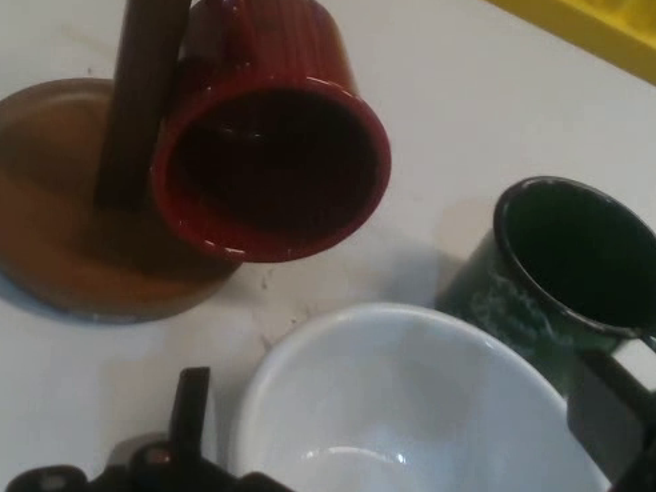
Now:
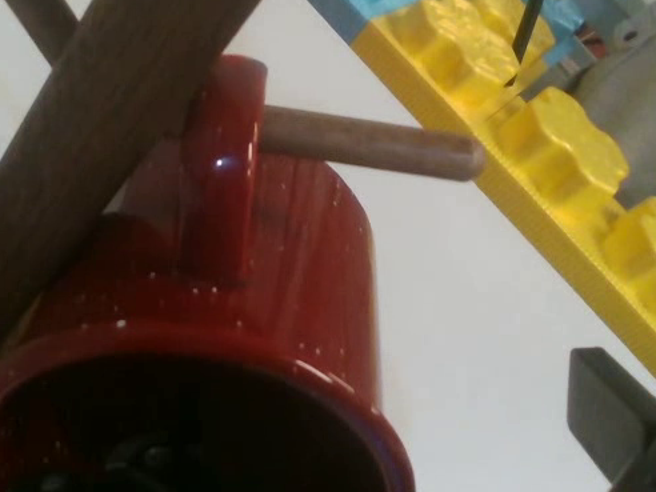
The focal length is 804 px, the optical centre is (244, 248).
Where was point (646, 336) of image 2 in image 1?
[644, 54]
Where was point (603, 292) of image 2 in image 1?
[596, 31]
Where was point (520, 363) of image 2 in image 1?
[504, 94]
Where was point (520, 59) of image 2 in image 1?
out of view
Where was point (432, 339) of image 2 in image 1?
[430, 98]
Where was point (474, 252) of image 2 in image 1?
[449, 29]
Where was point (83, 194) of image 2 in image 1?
[167, 44]
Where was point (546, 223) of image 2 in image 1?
out of view
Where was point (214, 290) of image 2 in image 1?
[247, 64]
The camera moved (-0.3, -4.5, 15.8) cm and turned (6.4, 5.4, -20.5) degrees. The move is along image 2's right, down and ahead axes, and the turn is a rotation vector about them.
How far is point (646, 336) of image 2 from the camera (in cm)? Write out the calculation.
Match in image 1: (644, 54)
Lens distortion: small
With the camera's turn undone = (644, 54) rotated by (-6.4, -5.4, 20.5) degrees = (575, 281)
Disparity in x = 575 - 646 = -71 px
Pixels from centre = 575 - 244 = 331 px
Depth = (focal length × move right - pixels from centre × move ahead) / disparity = (804 × (-0.3) - 331 × 15.8) / (-71) = (-241.2 - 5229.8) / (-71) = -5471 / (-71) = 77.1 cm
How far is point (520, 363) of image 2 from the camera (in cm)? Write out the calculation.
Match in image 1: (504, 94)
Lens distortion: small
With the camera's turn undone = (504, 94) rotated by (-6.4, -5.4, 20.5) degrees = (442, 270)
Disparity in y = 270 - 363 = -93 px
Pixels from centre = 270 - 248 = 22 px
Depth = (focal length × move down - pixels from centre × move ahead) / disparity = (804 × (-4.5) - 22 × 15.8) / (-93) = (-3618 - 347.6) / (-93) = -3965.6 / (-93) = 42.6 cm
